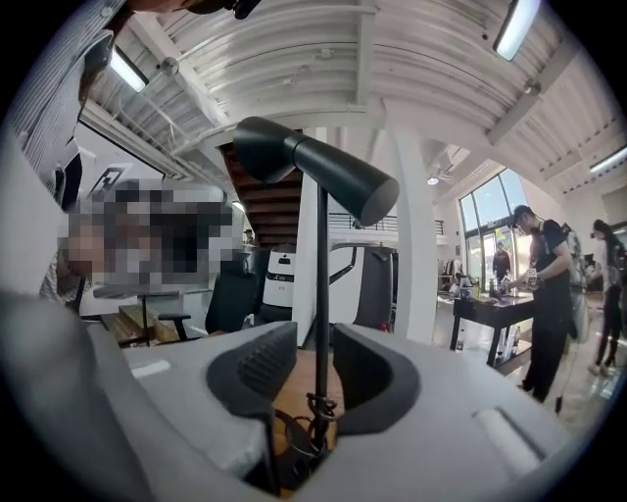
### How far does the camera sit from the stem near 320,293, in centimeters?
13 cm

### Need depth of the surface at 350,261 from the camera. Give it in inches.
55 in

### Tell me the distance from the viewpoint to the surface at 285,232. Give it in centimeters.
279 cm

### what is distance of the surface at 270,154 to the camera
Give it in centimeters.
18 cm

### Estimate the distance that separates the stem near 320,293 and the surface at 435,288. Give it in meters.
1.08 m

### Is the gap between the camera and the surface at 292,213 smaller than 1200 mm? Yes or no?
no

